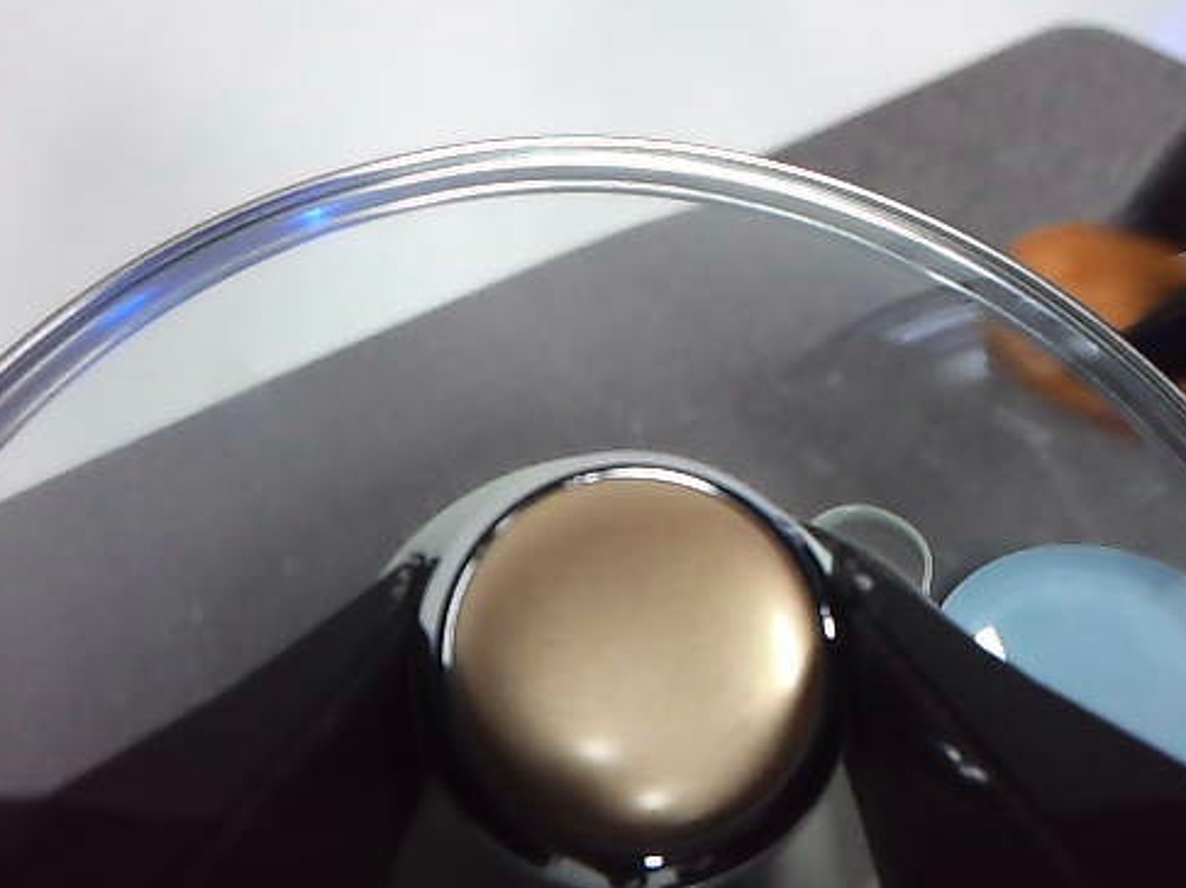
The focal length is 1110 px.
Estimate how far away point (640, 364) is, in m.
0.867
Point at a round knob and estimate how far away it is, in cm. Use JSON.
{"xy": [638, 655], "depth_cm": 10.2}
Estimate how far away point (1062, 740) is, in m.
0.086
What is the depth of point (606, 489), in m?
0.110
